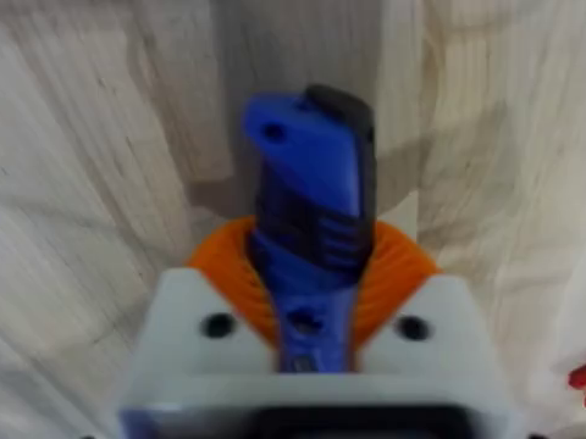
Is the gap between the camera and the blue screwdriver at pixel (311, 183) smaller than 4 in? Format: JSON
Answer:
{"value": false}
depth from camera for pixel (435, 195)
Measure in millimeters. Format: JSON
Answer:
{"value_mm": 212}
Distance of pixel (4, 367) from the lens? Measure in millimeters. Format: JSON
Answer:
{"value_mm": 262}
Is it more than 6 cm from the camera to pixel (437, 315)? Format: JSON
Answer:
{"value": true}
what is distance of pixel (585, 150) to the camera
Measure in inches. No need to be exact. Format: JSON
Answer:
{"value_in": 8}
